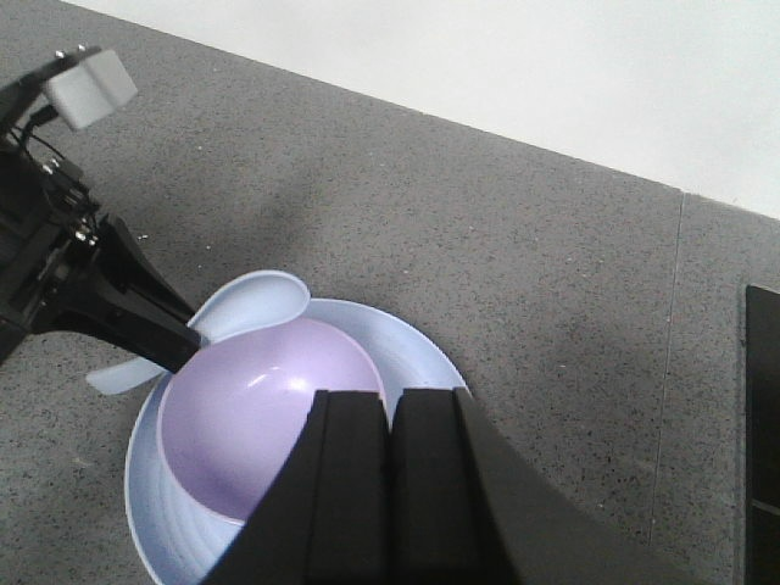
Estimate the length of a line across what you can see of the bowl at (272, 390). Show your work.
Real span ≈ 13.0 cm
Edges: (173, 478), (341, 331)
Span in pixels = sqrt((341 - 173)^2 + (478 - 331)^2) = 223 px
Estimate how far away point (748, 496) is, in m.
0.417
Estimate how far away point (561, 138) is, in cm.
61.6
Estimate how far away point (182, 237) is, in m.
0.516
